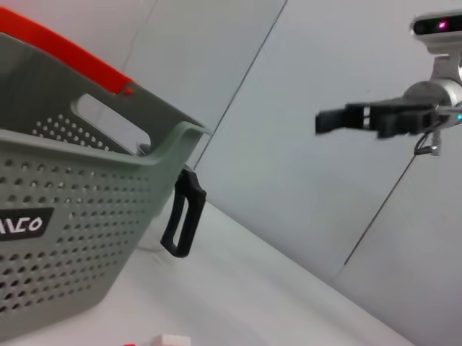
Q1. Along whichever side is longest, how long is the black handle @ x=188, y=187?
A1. 10.9 centimetres.

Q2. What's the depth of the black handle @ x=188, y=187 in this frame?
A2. 54.8 centimetres.

